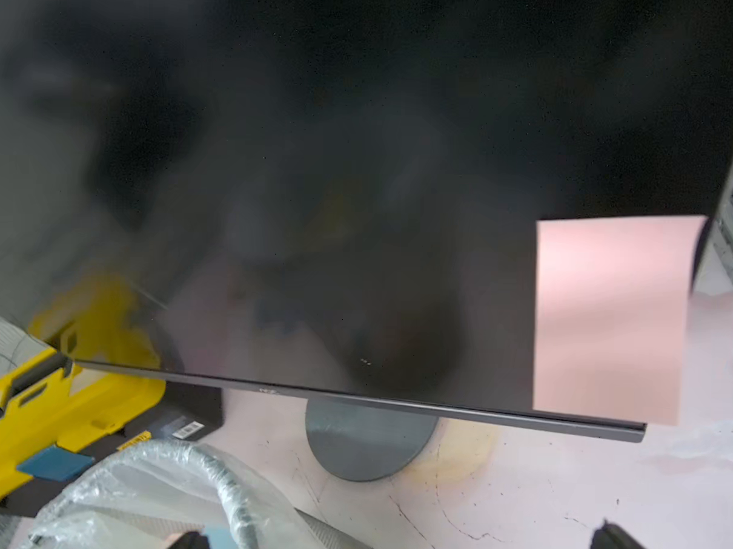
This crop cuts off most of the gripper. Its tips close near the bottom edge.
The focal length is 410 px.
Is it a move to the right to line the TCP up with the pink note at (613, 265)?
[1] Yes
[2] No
1
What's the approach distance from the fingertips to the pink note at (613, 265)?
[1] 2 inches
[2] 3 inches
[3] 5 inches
2
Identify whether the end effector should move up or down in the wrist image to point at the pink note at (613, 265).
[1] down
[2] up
2
